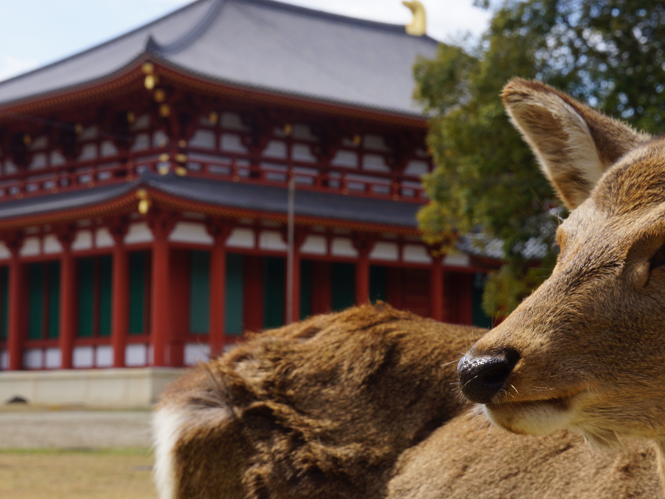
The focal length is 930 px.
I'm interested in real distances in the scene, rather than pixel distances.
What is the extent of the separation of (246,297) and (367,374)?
21205mm

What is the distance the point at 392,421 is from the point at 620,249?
1.29 metres

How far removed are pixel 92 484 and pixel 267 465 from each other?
31.0ft

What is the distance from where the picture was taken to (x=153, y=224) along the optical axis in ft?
73.1

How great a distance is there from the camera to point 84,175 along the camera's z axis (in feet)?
82.6

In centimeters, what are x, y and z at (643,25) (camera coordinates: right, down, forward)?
(492, -354, 1457)

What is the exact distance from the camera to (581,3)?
14.6 m

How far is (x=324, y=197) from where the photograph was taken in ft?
79.7

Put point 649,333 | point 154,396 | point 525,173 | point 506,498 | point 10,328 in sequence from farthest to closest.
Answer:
point 10,328 → point 154,396 → point 525,173 → point 506,498 → point 649,333

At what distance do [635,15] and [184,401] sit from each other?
42.7 feet

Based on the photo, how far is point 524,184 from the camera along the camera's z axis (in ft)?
47.6

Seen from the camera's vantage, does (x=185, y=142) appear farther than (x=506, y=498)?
Yes

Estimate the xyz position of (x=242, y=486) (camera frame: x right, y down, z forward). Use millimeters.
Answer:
(-306, 804, 3160)

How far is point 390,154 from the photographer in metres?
26.2

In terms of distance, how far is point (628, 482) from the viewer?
2.44 metres

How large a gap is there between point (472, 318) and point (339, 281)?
14.9ft

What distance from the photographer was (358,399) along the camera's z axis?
125 inches

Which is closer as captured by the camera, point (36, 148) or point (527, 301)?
point (527, 301)

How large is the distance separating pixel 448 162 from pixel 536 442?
555 inches

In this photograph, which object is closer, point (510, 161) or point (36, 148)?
point (510, 161)

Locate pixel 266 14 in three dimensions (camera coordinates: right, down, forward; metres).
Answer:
(-2.13, -7.62, 30.89)

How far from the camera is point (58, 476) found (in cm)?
1275

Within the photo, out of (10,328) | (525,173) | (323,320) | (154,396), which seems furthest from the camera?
(10,328)
